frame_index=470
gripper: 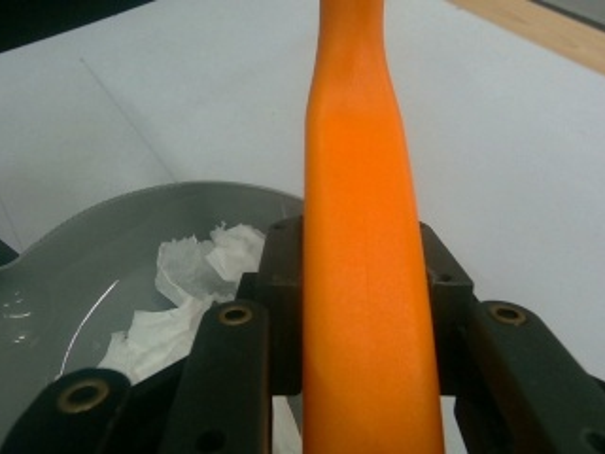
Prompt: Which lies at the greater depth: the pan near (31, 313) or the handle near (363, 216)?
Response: the pan

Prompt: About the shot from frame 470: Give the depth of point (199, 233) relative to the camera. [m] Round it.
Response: 0.22 m

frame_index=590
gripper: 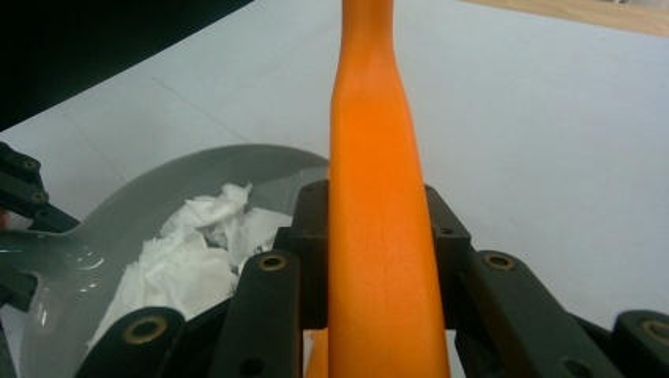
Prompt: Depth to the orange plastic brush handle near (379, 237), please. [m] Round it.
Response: 0.08 m

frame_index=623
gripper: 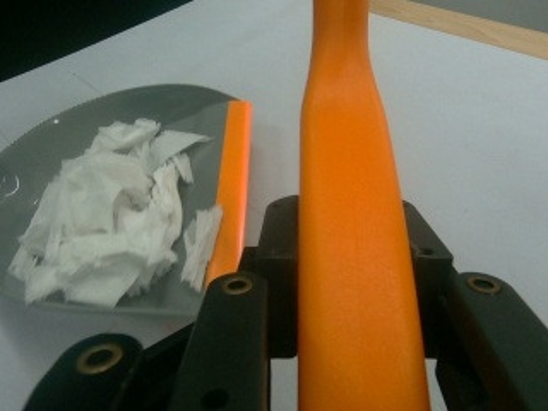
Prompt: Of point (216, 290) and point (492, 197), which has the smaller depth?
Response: point (216, 290)

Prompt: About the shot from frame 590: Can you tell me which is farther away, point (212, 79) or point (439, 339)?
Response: point (212, 79)

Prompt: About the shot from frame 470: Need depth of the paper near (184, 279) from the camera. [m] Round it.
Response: 0.21 m

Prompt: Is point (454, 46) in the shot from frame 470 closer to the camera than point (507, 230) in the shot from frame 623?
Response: no

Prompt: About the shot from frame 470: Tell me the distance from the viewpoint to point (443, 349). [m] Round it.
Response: 0.08 m

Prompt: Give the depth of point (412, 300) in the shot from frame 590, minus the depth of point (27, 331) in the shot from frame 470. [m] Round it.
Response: -0.12 m

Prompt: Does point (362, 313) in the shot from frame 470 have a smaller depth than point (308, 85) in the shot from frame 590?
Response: yes

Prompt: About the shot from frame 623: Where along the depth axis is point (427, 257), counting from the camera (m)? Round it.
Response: 0.08 m

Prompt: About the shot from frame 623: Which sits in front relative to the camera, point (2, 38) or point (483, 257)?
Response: point (483, 257)

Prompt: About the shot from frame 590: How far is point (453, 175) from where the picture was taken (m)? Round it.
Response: 0.23 m

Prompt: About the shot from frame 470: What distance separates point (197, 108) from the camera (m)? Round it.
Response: 0.30 m

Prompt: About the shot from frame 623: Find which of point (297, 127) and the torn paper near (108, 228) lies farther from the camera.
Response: point (297, 127)

